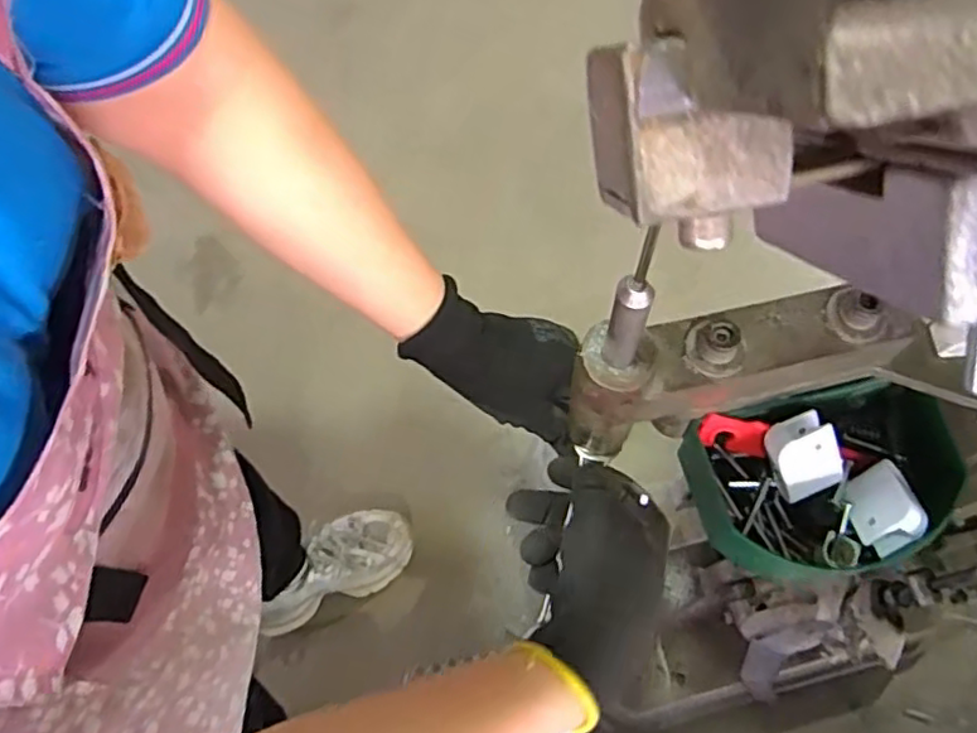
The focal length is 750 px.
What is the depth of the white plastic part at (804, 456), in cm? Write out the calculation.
Endpoints: (791, 417), (821, 492)
Real span ~ 4.6 cm
Span in pixels = sqrt((821 - 791)**2 + (492 - 417)**2) = 81 px
Distance from the camera = focal length * real span / span in pixels = 750 * 4.6 / 81 = 42.6 cm
